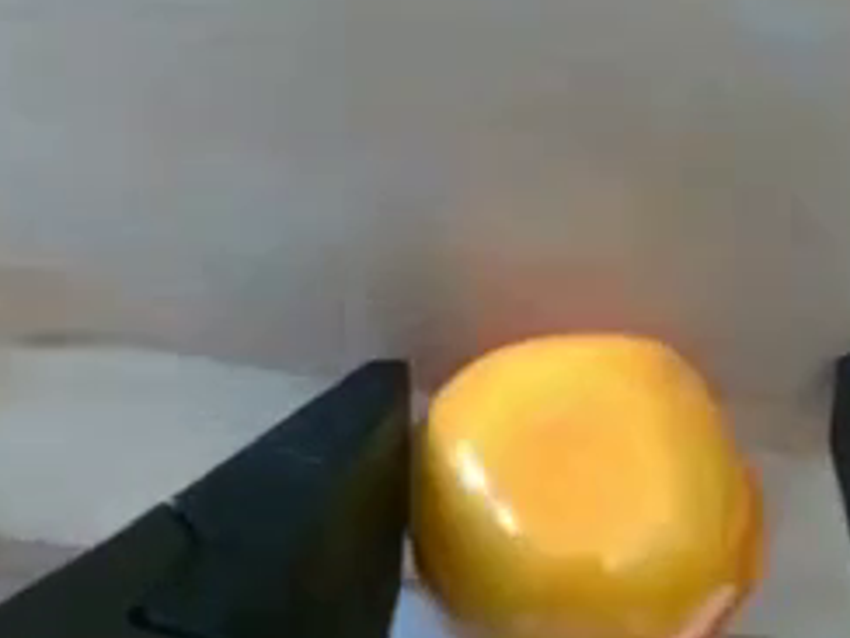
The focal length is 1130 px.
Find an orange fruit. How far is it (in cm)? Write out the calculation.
Position in the image: (586, 496)
Edges: (416, 507), (757, 507)
Apparent span = 757 - 416 = 341 px
Physical span ~ 2.9 cm
Depth = focal length * physical span / apparent span = 1130 * 2.9 / 341 = 9.6 cm
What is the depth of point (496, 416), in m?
0.095
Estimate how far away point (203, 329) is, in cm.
11.6
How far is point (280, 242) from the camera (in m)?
0.108
